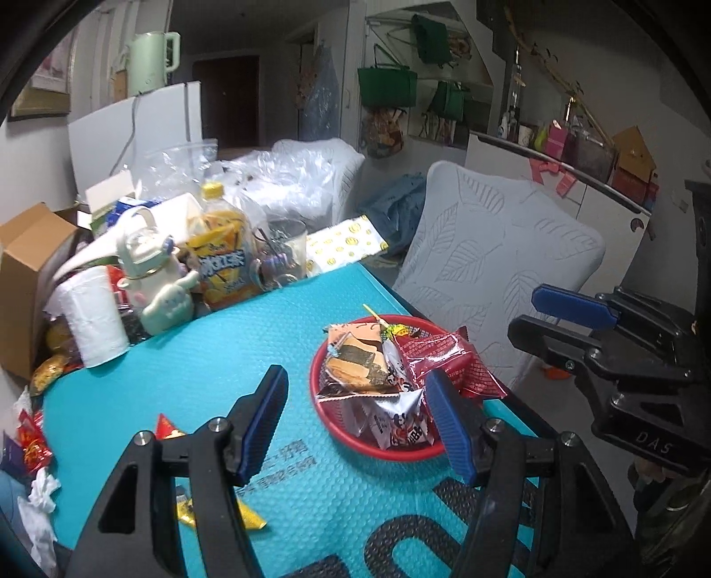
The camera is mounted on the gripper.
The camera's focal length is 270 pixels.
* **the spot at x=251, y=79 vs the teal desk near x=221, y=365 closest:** teal desk near x=221, y=365
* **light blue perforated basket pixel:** can't see any light blue perforated basket
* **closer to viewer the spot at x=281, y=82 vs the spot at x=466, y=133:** spot at x=466, y=133
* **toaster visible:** nope
